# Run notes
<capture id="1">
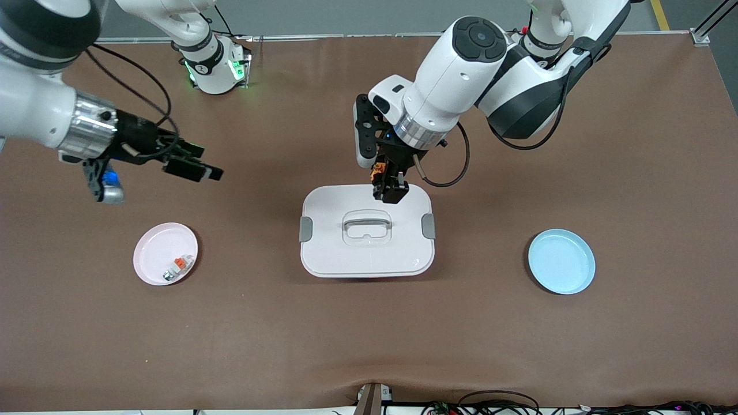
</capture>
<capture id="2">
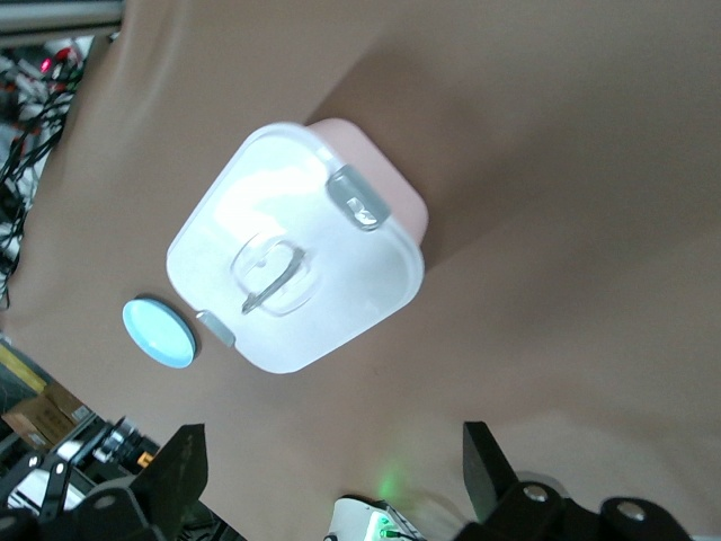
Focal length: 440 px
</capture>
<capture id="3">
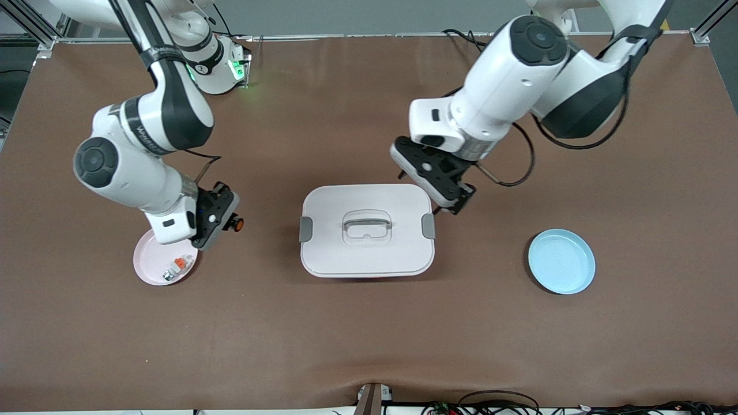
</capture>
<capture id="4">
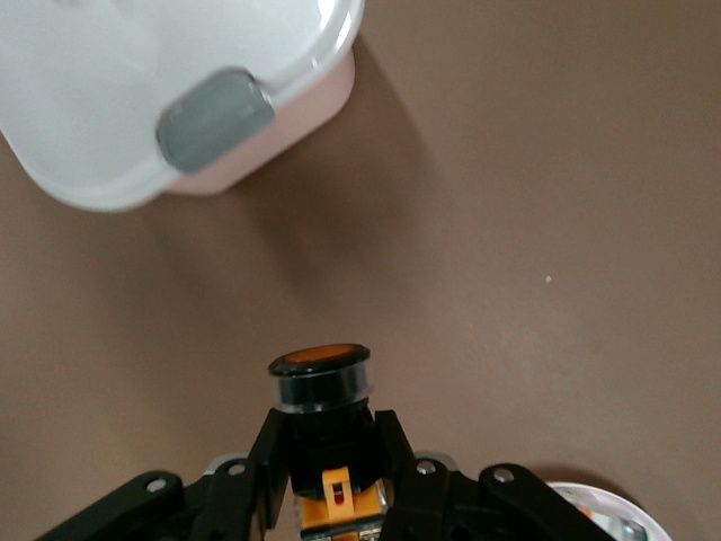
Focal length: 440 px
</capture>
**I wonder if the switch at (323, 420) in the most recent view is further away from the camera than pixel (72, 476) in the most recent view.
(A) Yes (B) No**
B

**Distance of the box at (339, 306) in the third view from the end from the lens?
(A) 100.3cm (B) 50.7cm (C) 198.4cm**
B

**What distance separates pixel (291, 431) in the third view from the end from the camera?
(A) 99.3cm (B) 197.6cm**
A

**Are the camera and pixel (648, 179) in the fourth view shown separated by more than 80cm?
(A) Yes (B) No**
B

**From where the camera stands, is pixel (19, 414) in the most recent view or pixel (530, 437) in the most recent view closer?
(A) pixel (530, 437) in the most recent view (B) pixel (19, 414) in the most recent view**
A

